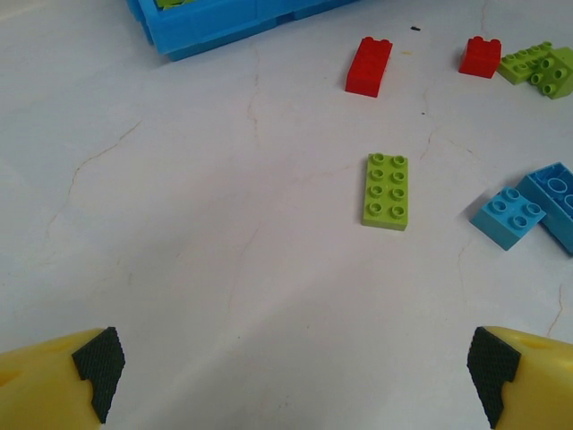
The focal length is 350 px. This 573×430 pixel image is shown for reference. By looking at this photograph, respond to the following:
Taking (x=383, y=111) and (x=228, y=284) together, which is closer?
(x=228, y=284)

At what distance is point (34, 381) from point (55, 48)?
1.460 ft

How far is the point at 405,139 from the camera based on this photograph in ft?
1.00

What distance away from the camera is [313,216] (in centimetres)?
26.5

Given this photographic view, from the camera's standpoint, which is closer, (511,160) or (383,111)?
(511,160)

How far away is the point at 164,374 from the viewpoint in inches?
8.18

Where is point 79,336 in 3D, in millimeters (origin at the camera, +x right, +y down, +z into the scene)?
(-51, 30, 86)

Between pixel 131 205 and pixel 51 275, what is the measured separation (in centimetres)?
7.2

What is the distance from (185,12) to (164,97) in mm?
79

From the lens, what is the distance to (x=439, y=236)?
9.96 inches

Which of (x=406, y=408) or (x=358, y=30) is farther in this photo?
(x=358, y=30)

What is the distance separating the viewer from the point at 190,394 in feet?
0.66

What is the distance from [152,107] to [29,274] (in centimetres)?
17.7

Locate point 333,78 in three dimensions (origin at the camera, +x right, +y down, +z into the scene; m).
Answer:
(0.046, -0.136, 0.351)

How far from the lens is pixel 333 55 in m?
0.37

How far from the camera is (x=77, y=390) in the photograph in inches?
3.05

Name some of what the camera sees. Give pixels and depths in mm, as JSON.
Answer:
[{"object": "legos", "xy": [386, 189], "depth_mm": 265}]

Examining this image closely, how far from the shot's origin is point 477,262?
24.2 centimetres
